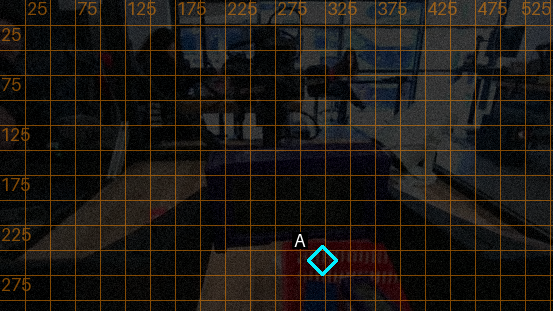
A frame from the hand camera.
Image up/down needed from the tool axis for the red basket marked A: Down
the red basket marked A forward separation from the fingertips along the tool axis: 16 centimeters
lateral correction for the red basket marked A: 4 centimeters to the right
